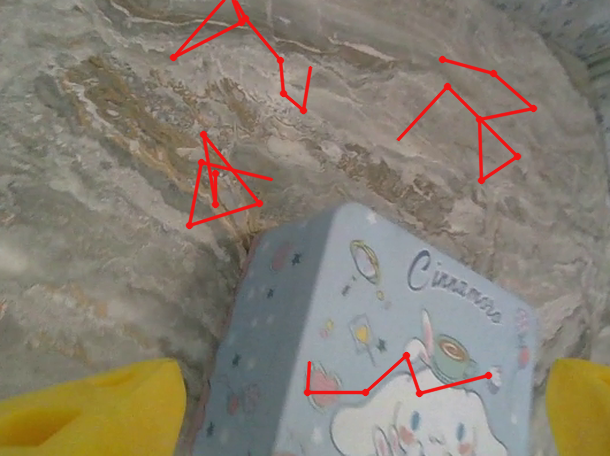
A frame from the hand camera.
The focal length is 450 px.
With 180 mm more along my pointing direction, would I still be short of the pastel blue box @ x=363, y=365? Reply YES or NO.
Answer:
NO
